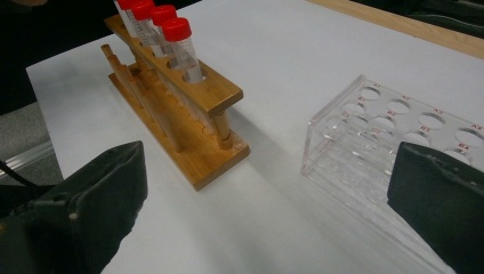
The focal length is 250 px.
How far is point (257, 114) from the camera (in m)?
0.30
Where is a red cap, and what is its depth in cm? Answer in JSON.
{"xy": [175, 26], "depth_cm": 18.0}
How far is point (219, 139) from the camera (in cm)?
24.1
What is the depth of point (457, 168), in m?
0.07
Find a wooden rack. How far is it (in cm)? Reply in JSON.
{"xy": [180, 107], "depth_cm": 29.8}
